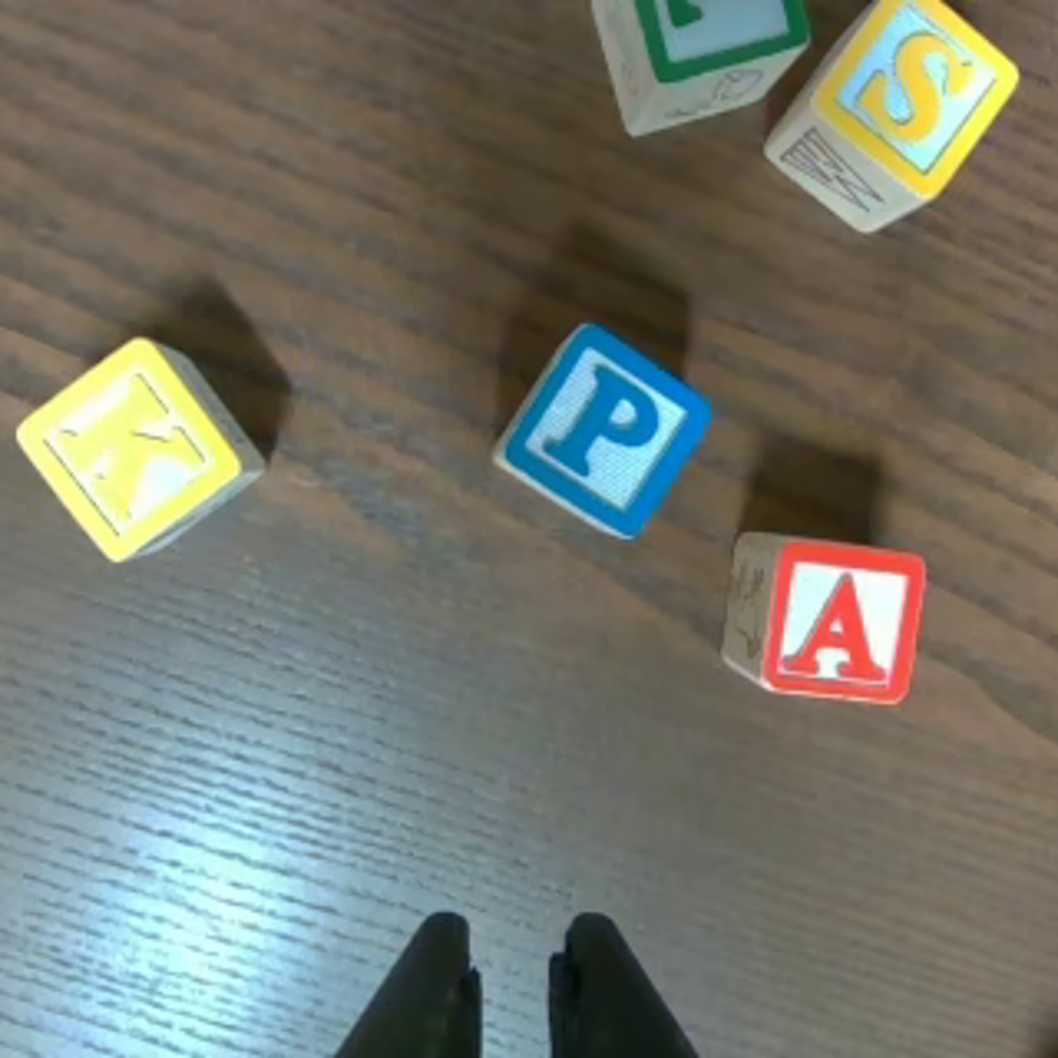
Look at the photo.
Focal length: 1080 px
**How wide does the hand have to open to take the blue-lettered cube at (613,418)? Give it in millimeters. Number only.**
31

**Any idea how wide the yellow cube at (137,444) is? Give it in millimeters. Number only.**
33

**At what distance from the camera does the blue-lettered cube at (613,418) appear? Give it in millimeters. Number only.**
198

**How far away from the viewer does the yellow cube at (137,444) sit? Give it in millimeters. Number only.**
193

